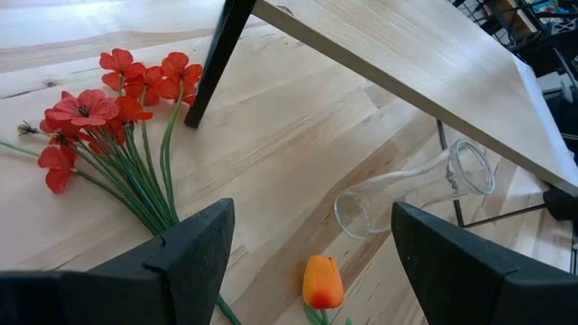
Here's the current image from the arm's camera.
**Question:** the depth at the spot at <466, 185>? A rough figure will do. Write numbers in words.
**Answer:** twenty-three centimetres

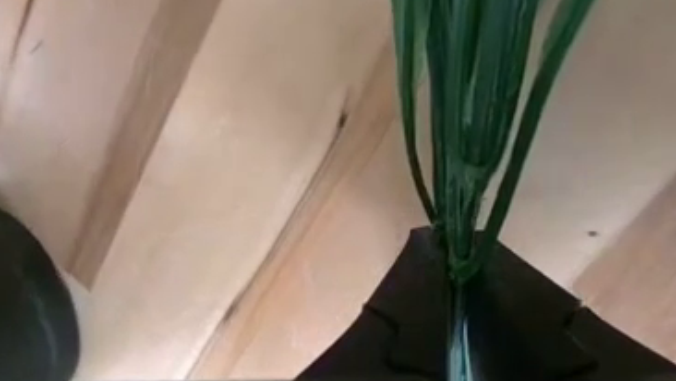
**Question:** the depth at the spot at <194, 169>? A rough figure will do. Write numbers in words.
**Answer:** fourteen centimetres

